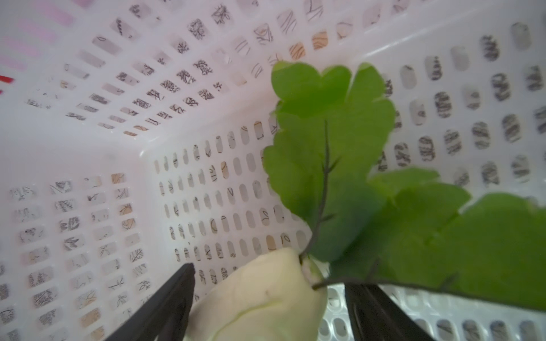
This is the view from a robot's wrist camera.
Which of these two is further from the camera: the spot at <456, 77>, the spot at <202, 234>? The spot at <202, 234>.
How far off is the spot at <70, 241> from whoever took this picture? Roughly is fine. 11 centimeters.
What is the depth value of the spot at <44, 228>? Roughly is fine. 11 centimeters.
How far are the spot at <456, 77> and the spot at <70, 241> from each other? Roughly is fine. 22 centimeters.
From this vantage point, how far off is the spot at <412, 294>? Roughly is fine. 10 centimeters.
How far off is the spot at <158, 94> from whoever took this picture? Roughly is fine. 10 centimeters.
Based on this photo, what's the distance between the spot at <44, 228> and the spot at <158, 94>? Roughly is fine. 10 centimeters.
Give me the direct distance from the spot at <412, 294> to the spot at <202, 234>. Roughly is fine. 13 centimeters.
